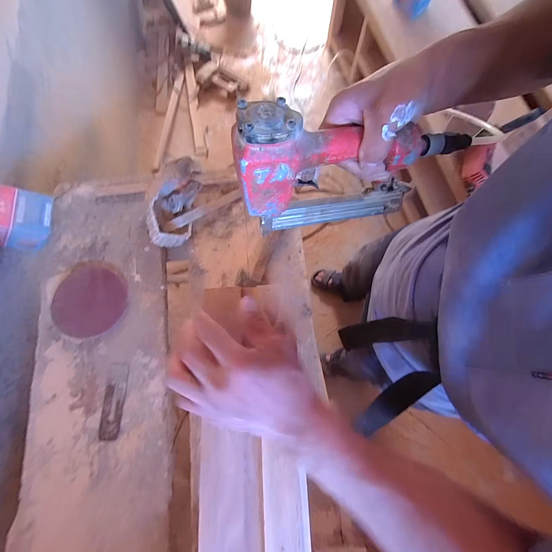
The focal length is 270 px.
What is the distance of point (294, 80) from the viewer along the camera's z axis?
5.725 ft

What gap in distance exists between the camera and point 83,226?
0.748 m

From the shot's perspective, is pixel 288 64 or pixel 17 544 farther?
pixel 288 64

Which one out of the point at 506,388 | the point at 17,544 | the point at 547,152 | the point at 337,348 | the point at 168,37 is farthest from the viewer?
the point at 168,37

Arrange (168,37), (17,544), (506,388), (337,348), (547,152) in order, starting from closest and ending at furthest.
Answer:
1. (547,152)
2. (506,388)
3. (17,544)
4. (337,348)
5. (168,37)

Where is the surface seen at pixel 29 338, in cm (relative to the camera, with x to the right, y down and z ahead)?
(-73.7, 18.4, 85.7)

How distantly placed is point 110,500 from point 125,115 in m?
1.693

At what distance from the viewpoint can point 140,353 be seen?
2.221 ft

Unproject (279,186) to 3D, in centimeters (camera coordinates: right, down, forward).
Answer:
(0.5, -9.3, 27.2)

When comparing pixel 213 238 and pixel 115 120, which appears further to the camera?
pixel 115 120

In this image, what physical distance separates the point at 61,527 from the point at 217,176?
0.864 m

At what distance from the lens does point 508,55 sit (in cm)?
24.7

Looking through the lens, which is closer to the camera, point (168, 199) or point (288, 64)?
point (168, 199)

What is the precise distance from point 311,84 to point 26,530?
220.3 centimetres

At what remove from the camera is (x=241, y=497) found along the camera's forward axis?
1.014 ft

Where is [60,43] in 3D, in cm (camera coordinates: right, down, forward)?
(-93.6, -102.0, 118.0)

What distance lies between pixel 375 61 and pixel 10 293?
72.23 inches

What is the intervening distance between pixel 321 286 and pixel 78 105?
4.767ft

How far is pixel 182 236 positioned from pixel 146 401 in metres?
0.404

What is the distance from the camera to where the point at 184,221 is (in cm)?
73.3

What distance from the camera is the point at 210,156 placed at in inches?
63.55

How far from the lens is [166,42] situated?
1.624m

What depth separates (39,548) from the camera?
0.594 metres
